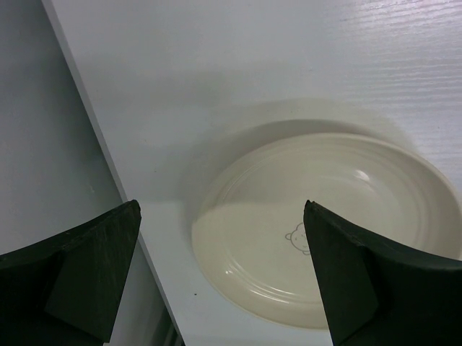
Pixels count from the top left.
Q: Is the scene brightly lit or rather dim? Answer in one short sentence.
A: The scene is rather dim, with soft shadows.
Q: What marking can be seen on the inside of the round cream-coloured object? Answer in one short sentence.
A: There is a small, thin, dark line drawing on it.
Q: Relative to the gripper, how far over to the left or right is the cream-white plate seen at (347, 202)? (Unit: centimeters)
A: To line the gripper up with the cream-white plate seen at (347, 202), it needs to move 9.5 cm right.
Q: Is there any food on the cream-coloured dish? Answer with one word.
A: No
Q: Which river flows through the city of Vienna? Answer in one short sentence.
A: The Danube flows through Vienna.
